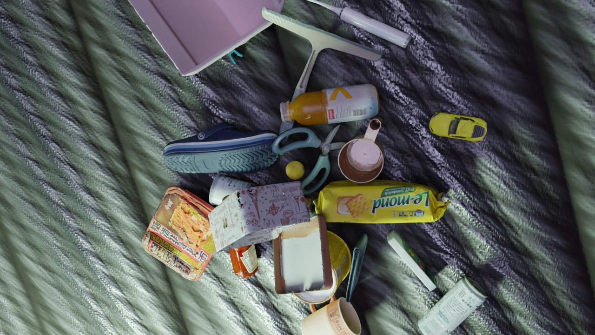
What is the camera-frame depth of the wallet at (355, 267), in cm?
88.2
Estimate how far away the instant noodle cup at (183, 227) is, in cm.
97.3
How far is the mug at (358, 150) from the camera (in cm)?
82.7
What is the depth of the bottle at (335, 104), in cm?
83.2
